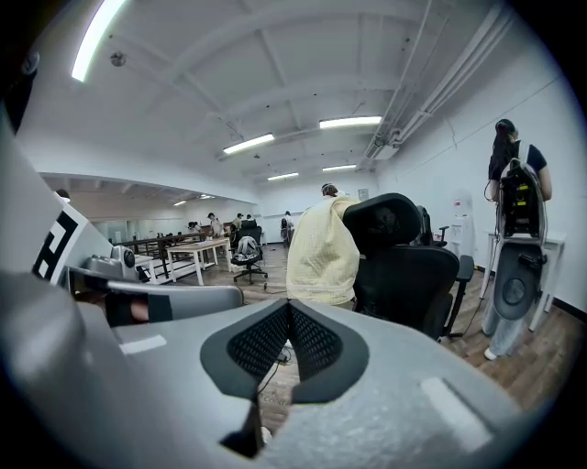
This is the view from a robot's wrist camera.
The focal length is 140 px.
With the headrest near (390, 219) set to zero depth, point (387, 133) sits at 2.49 m.
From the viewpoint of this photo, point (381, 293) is 0.48 m away.
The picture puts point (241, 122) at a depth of 2.74 m.
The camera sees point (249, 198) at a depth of 5.78 m.
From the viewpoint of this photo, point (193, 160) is 3.08 m away.
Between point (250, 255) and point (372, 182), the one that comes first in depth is point (250, 255).
